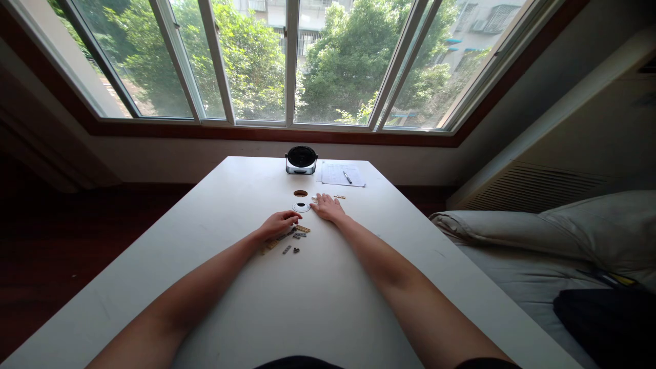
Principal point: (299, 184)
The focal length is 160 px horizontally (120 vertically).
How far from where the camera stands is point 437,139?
1567 millimetres

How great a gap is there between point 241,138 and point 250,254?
1.48 m

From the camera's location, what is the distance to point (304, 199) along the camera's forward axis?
64.5 centimetres

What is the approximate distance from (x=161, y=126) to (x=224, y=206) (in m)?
1.36

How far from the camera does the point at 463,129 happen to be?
1500 millimetres

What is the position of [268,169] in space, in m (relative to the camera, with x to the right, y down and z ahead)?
(-0.176, -0.111, 0.921)

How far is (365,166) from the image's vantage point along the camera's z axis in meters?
0.97

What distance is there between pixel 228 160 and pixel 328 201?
728mm

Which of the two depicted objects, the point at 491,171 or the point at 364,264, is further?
the point at 491,171

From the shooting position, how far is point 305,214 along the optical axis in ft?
1.84

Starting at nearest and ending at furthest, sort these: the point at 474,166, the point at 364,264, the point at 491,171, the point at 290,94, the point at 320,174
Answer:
the point at 364,264 → the point at 320,174 → the point at 290,94 → the point at 491,171 → the point at 474,166

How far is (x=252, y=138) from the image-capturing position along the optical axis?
154.8cm

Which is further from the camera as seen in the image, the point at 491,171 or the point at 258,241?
the point at 491,171

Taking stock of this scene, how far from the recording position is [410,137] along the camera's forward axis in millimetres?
1541

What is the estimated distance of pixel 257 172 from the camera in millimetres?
880

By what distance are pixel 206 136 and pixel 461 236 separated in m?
2.08

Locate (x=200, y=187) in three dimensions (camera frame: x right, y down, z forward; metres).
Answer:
(-0.435, 0.024, 0.699)

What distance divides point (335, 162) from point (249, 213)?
67.1cm

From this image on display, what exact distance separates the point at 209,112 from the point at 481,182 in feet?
28.09

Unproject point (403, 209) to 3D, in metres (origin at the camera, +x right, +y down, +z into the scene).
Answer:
(0.397, 0.129, 0.608)

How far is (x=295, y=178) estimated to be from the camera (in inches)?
32.28

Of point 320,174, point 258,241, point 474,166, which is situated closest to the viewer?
point 258,241
